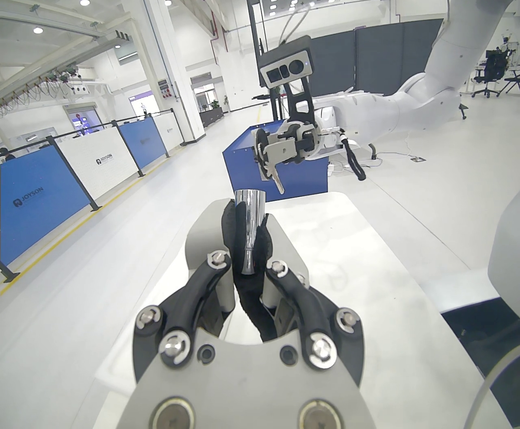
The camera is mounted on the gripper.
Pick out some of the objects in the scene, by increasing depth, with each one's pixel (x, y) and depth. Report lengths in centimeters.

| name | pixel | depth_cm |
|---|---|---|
| blue barrier panel | [306, 178] | 78.0 |
| dark gray partition screen | [419, 36] | 283.7 |
| dark gray partition screen | [379, 49] | 303.5 |
| dark gray partition screen | [333, 56] | 318.9 |
| white barrier panel | [101, 160] | 337.5 |
| blue barrier panel | [143, 138] | 443.7 |
| white barrier panel | [166, 124] | 535.1 |

